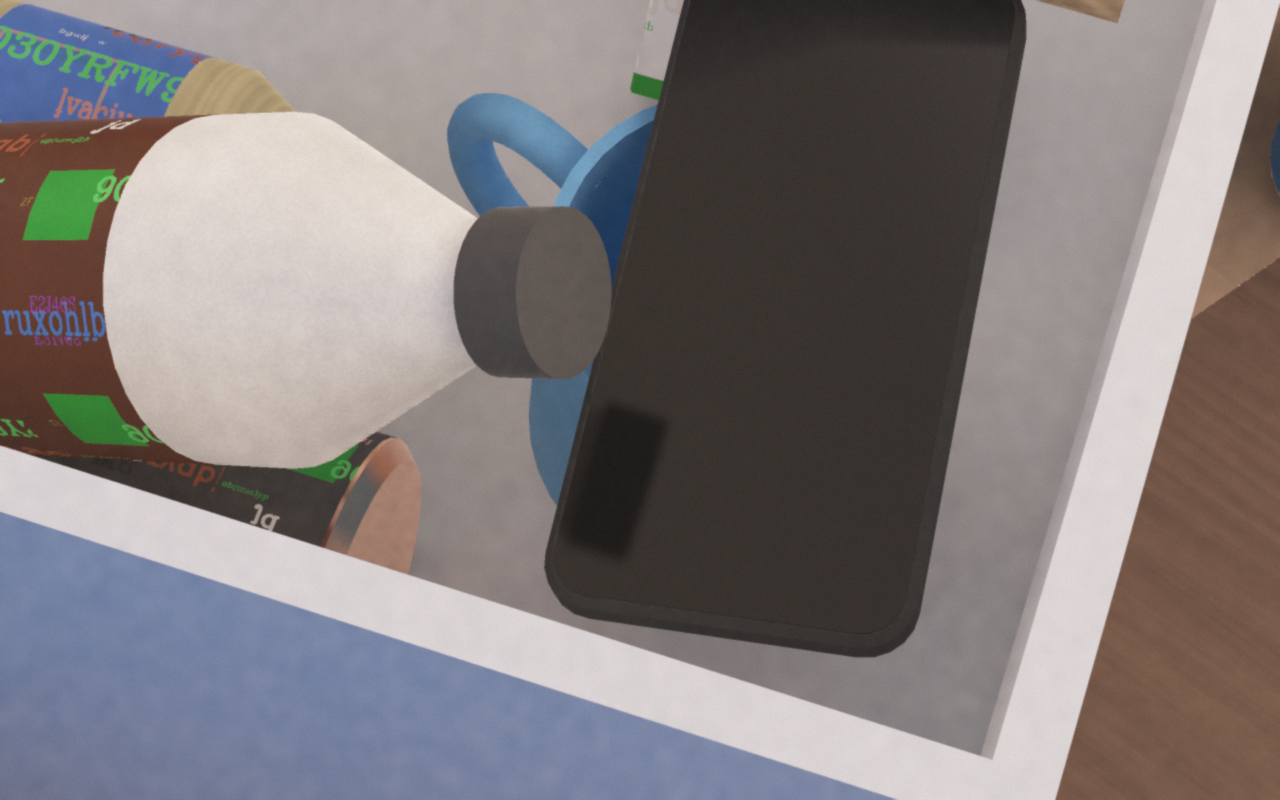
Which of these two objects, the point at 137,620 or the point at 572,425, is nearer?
the point at 137,620

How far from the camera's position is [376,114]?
0.694 meters

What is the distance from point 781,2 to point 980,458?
0.540ft

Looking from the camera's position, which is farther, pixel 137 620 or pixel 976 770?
pixel 137 620

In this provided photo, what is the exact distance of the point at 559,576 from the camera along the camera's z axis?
1.565 feet

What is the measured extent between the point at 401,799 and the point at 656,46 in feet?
0.847

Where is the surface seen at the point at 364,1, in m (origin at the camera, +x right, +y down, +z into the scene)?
(-0.075, -0.108, 0.711)

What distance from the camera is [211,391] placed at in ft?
1.518

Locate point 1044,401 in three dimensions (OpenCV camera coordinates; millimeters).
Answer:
(101, 0, 655)

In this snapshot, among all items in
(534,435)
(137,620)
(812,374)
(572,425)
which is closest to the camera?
(137,620)

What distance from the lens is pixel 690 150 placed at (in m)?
0.513

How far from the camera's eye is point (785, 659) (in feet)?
2.050

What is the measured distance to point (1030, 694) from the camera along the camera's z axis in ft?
1.283

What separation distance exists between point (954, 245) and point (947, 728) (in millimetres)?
163

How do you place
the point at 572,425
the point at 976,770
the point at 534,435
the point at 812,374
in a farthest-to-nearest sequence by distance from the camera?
the point at 534,435 → the point at 572,425 → the point at 812,374 → the point at 976,770

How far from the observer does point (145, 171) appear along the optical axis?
472 mm

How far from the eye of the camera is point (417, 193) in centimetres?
46.6

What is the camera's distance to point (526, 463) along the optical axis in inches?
25.53

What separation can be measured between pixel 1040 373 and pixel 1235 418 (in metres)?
0.050

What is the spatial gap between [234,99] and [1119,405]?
29.5cm

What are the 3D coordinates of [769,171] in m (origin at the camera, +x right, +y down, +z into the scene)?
(0.025, -0.044, 0.508)

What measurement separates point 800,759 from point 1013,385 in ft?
0.933
